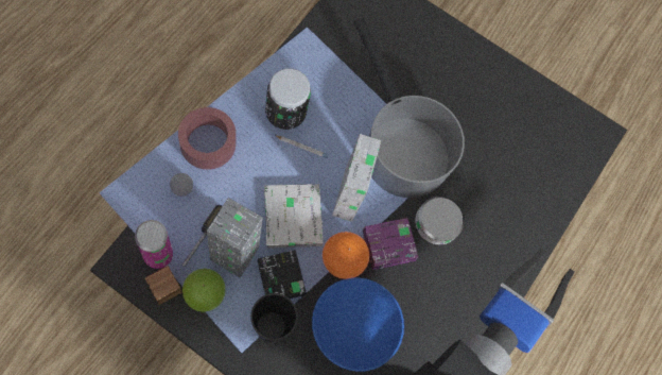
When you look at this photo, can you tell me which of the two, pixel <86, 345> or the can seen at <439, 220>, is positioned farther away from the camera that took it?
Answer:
Pixel <86, 345>
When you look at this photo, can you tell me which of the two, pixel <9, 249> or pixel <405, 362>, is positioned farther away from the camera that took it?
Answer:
Pixel <9, 249>
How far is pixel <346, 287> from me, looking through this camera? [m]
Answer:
1.35 meters
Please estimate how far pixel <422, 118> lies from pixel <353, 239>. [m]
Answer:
0.30 meters
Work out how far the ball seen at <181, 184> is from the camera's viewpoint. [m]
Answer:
1.36 meters
